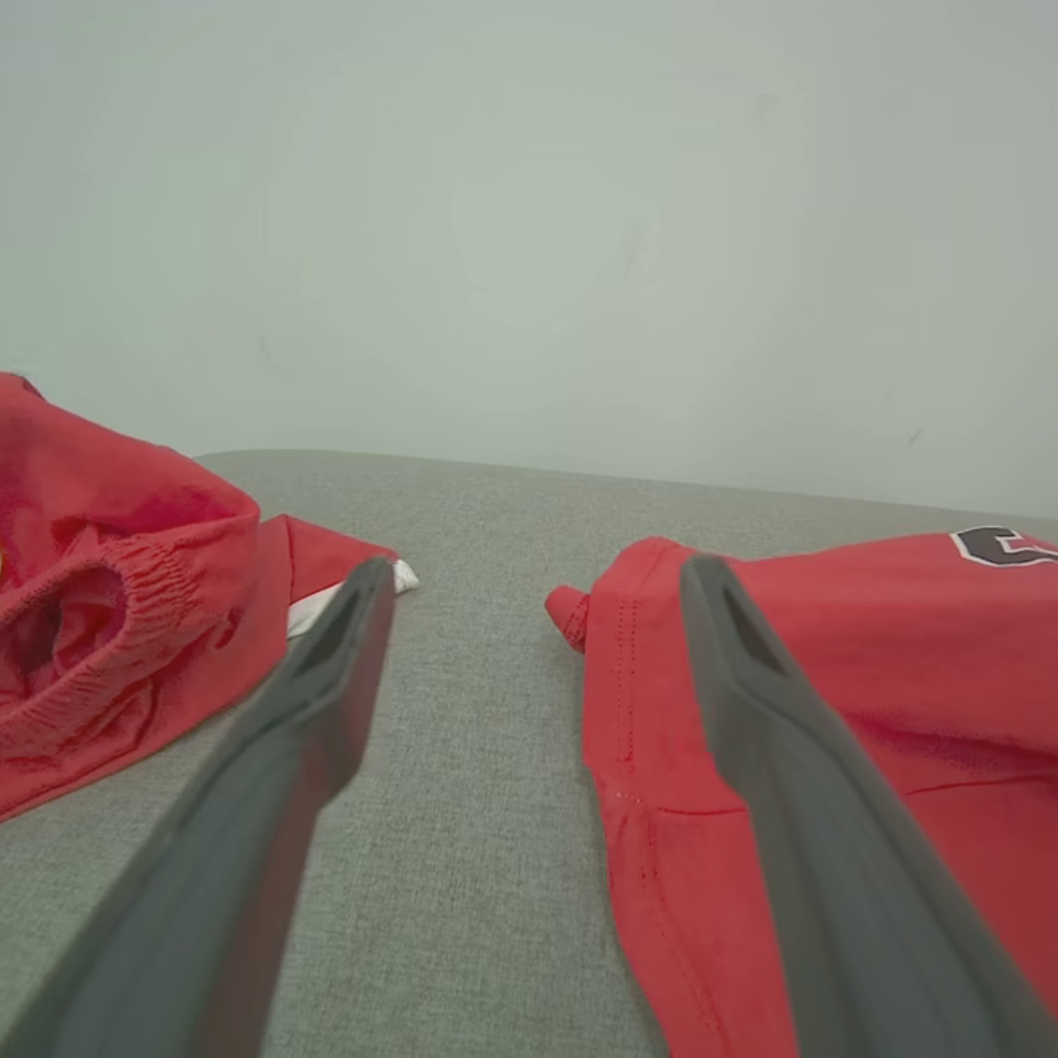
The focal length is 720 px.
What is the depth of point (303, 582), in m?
0.327
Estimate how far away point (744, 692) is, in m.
0.086
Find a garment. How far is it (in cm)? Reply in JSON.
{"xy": [40, 585], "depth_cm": 21.8}
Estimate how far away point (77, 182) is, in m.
0.609
